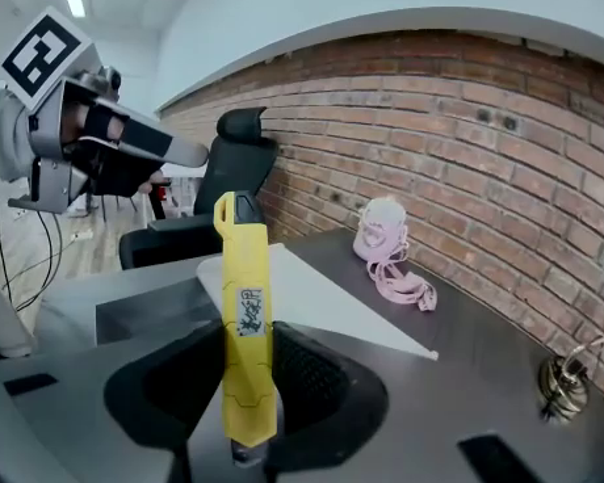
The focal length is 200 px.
### What's the camera depth reading for the white lid near x=324, y=302 in centimeters? Tell me briefly.
The white lid near x=324, y=302 sits about 22.4 cm away.

### What's the range from the camera to the yellow utility knife near x=240, y=310 in centimeters? Tell me briefly.
I'd say 10.0 cm.

### Quick one: depth of the spot at pixel x=307, y=263 in centimeters? Tell me briefly.
The depth is 45.1 cm.

### Looking at this photo, is the spot at pixel x=246, y=326 or the spot at pixel x=176, y=47 farther from where the picture was taken? Tell me briefly.
That's the spot at pixel x=176, y=47.

